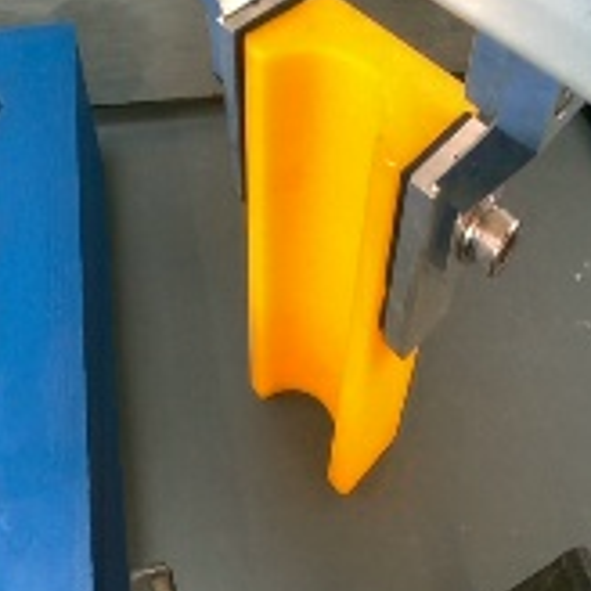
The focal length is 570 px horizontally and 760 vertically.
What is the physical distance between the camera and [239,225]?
25.0 centimetres

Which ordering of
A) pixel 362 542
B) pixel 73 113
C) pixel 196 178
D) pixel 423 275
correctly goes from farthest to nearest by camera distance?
pixel 196 178
pixel 73 113
pixel 362 542
pixel 423 275

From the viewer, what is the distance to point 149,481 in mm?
182

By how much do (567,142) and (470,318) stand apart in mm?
115

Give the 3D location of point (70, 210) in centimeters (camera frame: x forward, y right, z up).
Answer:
(17.3, -6.8, 1.9)

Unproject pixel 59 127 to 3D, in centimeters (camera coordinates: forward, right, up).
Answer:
(19.5, -8.0, 4.3)

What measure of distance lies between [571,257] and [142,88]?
0.673 feet

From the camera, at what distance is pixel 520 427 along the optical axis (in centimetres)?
19.9

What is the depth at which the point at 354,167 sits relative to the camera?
0.14m

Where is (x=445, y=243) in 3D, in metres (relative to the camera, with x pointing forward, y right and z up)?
(0.110, 0.029, 0.008)

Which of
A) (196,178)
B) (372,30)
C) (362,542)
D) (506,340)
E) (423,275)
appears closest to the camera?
(423,275)

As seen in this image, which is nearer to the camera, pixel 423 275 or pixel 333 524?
pixel 423 275

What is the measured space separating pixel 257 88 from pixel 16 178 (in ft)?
0.31

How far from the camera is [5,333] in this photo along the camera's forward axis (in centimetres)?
14.7

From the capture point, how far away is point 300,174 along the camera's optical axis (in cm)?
14.6

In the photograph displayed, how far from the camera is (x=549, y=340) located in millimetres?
221

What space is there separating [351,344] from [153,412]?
88 mm

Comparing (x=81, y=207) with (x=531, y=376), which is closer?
(x=81, y=207)

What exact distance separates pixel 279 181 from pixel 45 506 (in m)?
0.08

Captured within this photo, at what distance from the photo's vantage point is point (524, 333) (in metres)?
0.22

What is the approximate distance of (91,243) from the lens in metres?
0.19

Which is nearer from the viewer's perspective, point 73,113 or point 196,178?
point 73,113

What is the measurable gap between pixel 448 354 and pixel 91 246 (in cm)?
13.2
